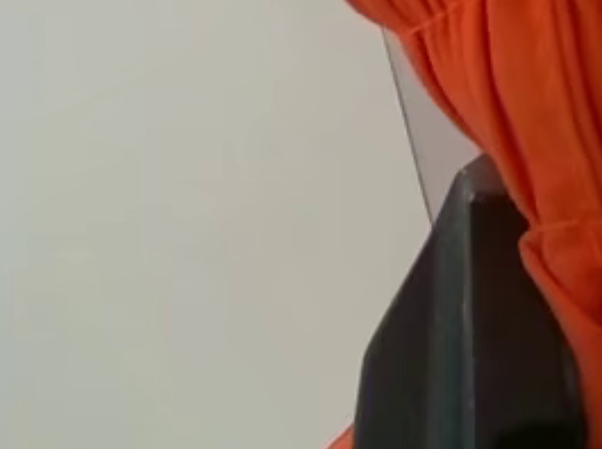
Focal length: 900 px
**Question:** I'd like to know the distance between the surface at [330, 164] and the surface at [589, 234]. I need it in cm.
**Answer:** 31.8

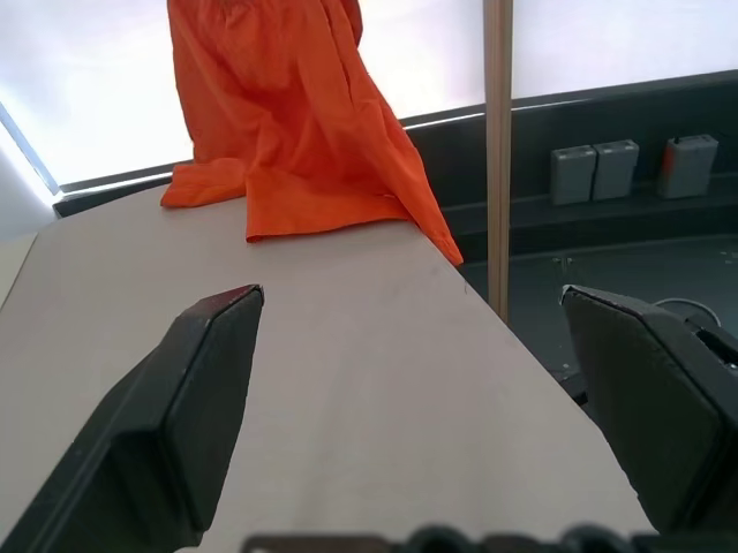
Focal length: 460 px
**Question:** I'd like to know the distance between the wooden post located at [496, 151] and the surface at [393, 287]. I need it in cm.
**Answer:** 43.6

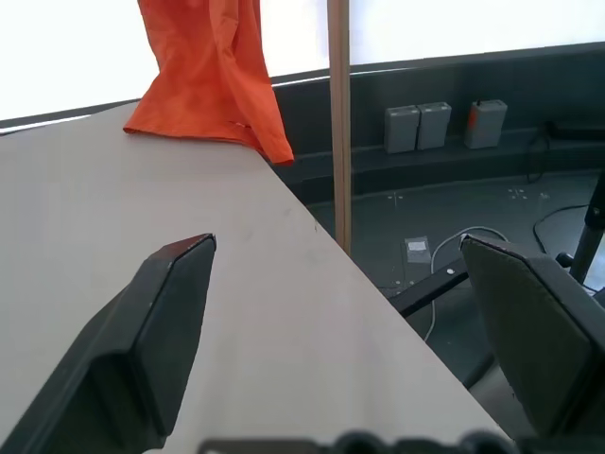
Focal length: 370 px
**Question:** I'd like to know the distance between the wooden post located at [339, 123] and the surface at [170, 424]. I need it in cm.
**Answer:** 68.1

